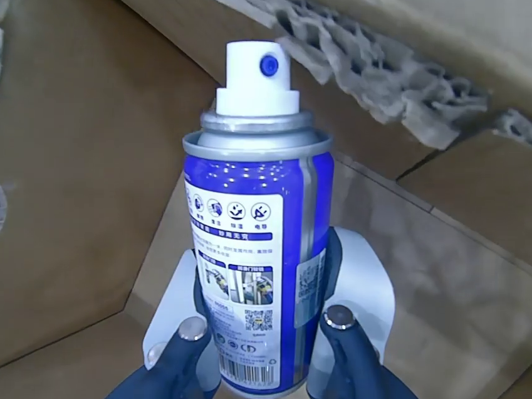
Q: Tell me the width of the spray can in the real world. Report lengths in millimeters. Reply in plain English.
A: To grasp the spray can, the gripper must open about 40 millimetres.
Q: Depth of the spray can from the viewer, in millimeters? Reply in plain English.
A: In camera coordinates, the spray can has a depth of 73 millimetres.
